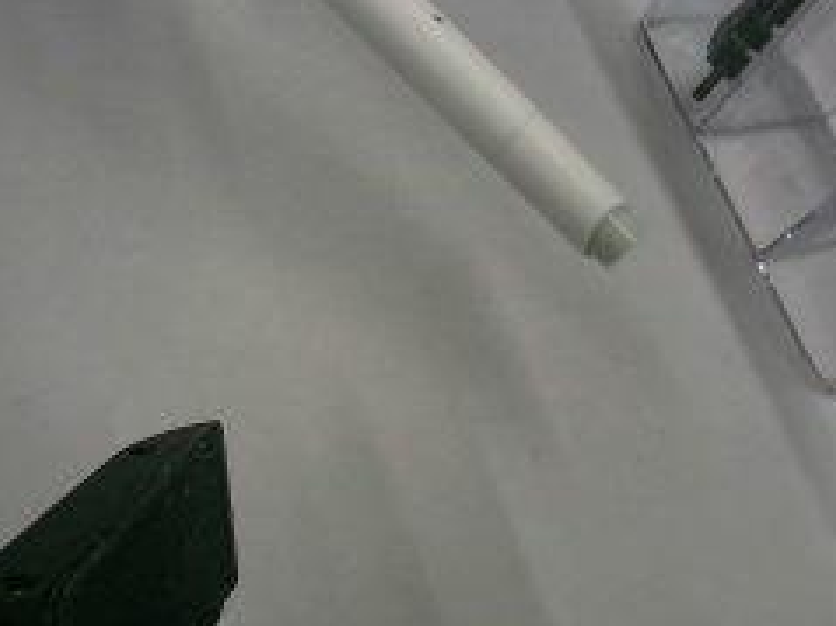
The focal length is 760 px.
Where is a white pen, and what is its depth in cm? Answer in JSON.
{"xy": [480, 92], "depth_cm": 12.9}
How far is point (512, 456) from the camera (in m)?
0.165
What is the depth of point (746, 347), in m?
0.201
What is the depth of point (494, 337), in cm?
17.4
